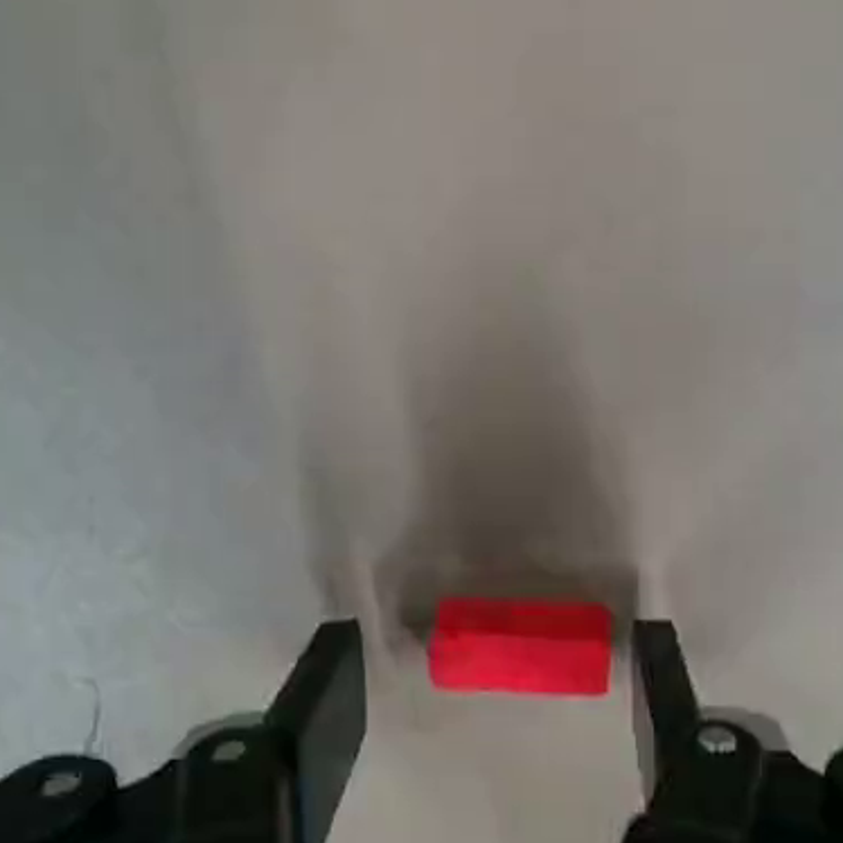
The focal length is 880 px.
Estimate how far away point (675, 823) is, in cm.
8.4
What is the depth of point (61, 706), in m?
0.169
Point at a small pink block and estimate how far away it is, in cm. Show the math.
Location: (526, 648)
Endpoints: (429, 642), (609, 650)
Size in pixels = sqrt((609 - 429)^2 + (650 - 642)^2) = 180 px
True size: about 3.1 cm
Depth = focal length * true size / size in pixels = 880 * 3.1 / 180 = 15.2 cm
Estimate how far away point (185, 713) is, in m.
0.169
